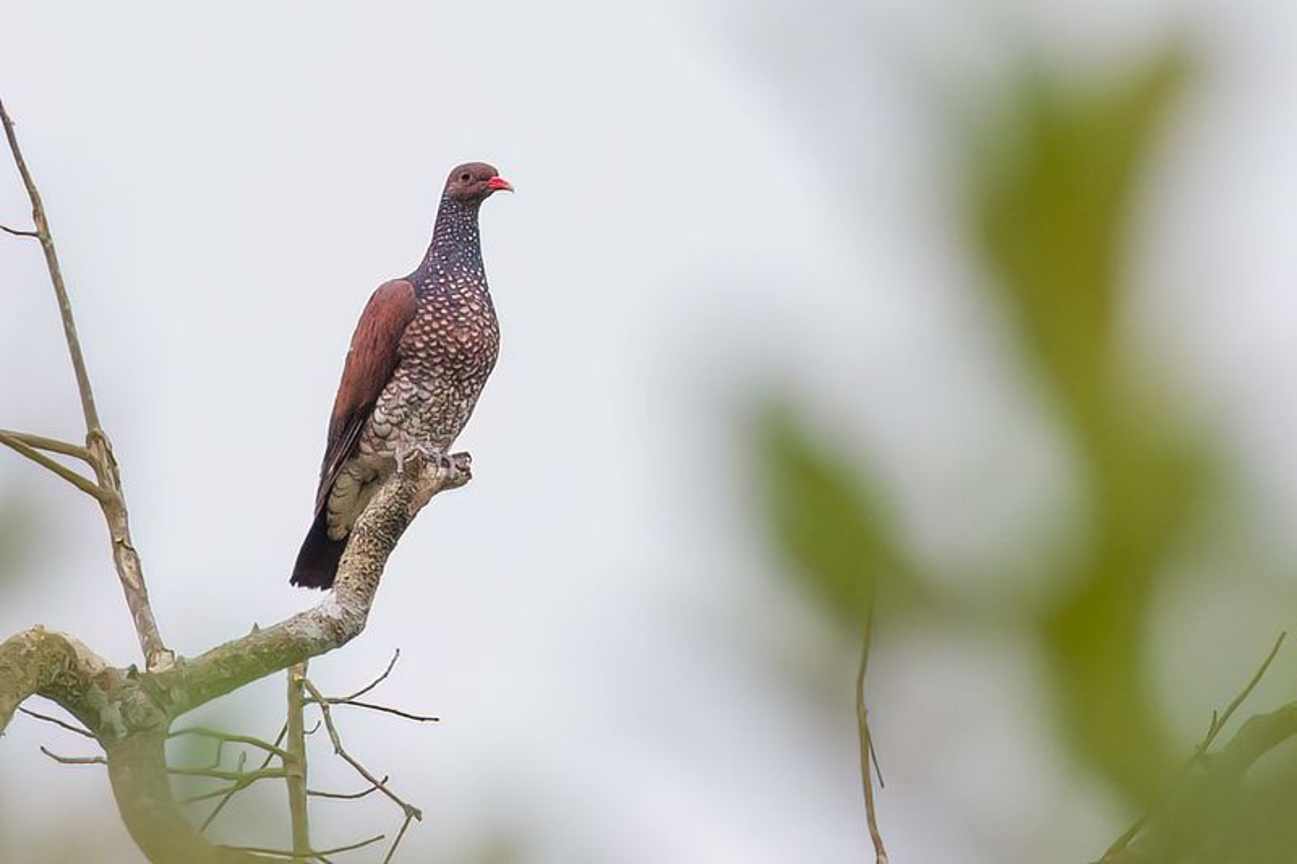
What's the depth of the thin twig located at column 1198, row 749 in this frame, in m?
Answer: 1.57 metres
